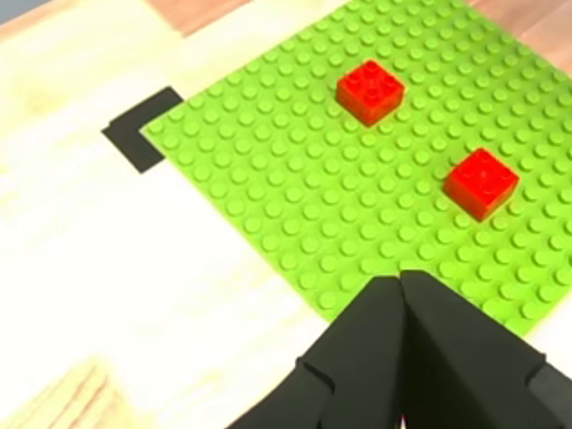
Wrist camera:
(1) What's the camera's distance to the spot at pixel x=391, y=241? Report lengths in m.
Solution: I'd say 0.416 m.
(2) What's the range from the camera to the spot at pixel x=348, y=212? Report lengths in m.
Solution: Looks like 0.424 m.
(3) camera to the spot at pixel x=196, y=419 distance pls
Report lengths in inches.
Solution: Estimated at 14.3 in.
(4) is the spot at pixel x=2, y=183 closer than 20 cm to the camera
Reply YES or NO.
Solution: NO
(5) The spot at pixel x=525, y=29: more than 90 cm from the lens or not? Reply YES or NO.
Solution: NO
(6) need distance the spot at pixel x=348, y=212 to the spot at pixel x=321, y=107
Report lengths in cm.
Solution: 8.5 cm
